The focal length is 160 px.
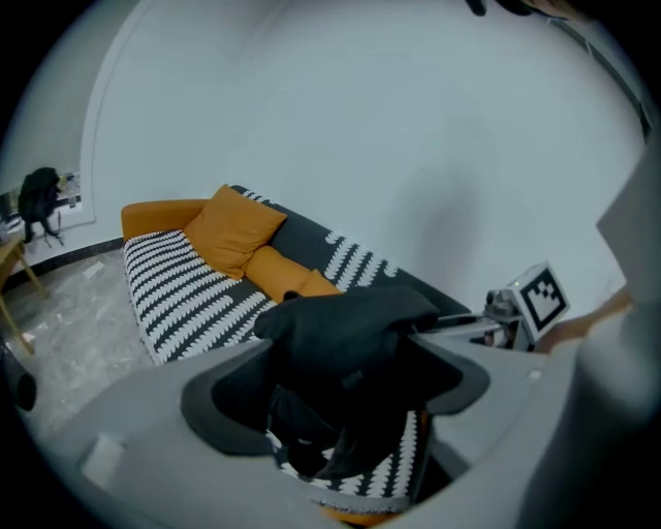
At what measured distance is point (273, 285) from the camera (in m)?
0.576

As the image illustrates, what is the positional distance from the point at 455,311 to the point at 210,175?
165.7 centimetres

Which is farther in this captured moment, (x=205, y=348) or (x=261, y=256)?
(x=261, y=256)

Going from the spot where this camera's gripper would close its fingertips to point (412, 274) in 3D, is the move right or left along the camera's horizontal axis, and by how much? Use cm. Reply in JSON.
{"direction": "right", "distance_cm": 29.7}

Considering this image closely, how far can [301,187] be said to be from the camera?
0.666 meters

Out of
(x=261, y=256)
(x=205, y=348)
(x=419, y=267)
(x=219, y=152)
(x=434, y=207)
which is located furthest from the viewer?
(x=219, y=152)

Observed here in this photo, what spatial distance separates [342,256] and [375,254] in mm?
132

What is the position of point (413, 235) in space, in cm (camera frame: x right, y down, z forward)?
(29.4, -10.9, 53.8)

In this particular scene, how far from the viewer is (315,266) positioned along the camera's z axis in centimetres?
62.1

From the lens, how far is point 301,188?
0.668m

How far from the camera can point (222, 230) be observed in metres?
0.588

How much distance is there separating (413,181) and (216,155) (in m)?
1.260

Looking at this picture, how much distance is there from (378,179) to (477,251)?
460 millimetres

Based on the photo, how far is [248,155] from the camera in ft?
2.391

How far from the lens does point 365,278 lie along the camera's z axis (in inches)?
22.47

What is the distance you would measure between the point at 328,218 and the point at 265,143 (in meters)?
0.564

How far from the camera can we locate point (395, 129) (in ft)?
1.498

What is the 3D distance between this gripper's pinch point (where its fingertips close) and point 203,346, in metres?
0.438

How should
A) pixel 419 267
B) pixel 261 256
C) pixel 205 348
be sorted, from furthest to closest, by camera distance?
1. pixel 261 256
2. pixel 419 267
3. pixel 205 348

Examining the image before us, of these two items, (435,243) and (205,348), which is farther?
(435,243)

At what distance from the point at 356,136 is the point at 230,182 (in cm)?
81.4

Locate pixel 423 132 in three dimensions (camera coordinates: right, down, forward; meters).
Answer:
(0.327, -0.481, 0.421)

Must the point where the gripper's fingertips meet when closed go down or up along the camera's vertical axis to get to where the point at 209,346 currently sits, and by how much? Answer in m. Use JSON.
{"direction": "down", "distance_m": 0.165}

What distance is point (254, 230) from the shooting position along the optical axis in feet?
1.994

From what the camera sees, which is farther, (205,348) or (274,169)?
(274,169)

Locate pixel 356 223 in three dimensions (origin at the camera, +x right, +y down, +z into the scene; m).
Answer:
(0.091, -0.164, 0.612)

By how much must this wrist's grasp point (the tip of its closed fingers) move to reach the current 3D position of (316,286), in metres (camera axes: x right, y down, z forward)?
(-0.071, 0.027, 0.448)
